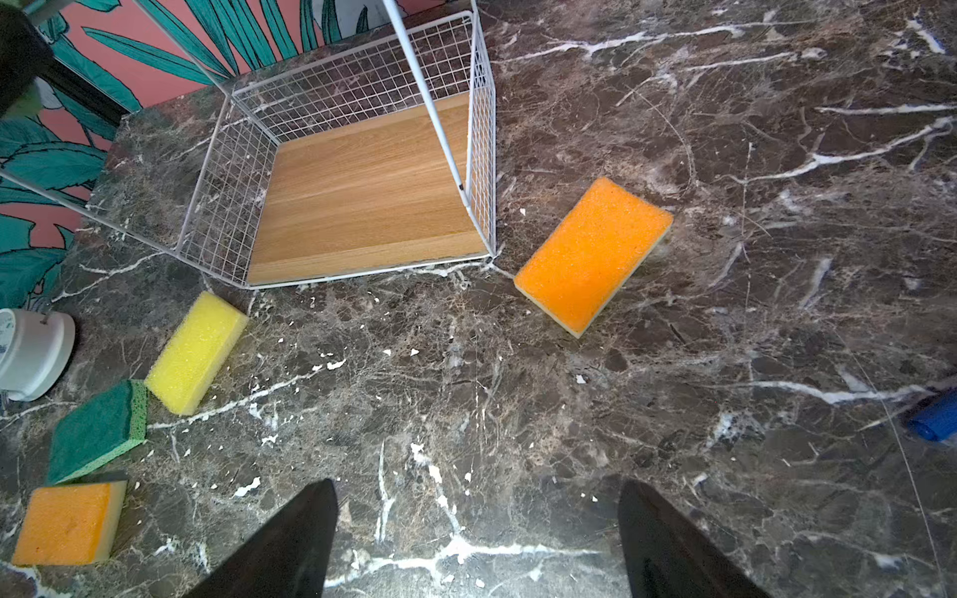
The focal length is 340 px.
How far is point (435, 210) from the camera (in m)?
0.339
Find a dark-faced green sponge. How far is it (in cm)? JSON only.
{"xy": [104, 426], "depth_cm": 37.5}
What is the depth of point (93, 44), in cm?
55.6
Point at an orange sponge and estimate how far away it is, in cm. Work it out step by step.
Location: (613, 227)
Opposite edges: (544, 310), (637, 197)
Size in pixels = sqrt((637 - 544)**2 + (310 - 197)**2) = 146 px
True size ~ 11.7 cm
Distance from the camera = focal length * true size / size in pixels = 340 * 11.7 / 146 = 27.2 cm
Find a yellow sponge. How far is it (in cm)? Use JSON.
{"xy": [191, 360], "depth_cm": 36.7}
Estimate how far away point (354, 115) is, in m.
0.441
